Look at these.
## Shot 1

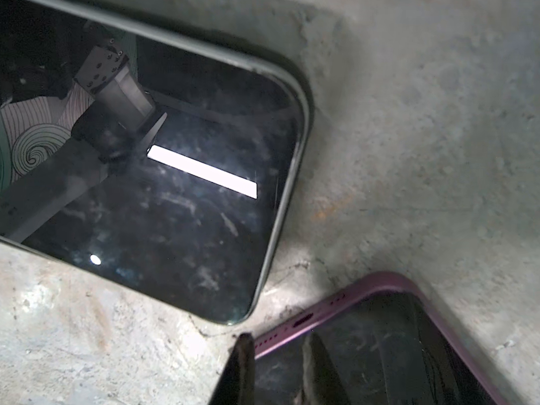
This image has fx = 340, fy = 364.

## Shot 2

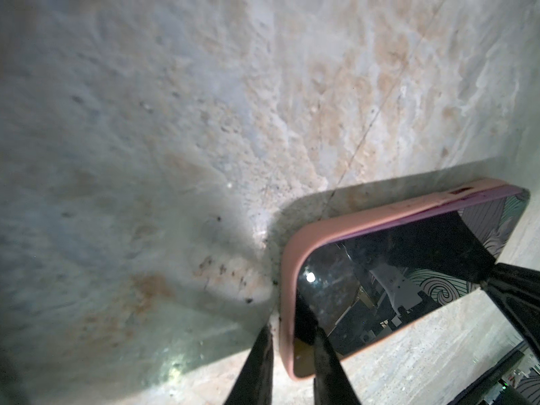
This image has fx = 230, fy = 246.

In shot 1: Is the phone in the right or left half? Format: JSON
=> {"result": "left"}
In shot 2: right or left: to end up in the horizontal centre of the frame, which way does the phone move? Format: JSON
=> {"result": "left"}
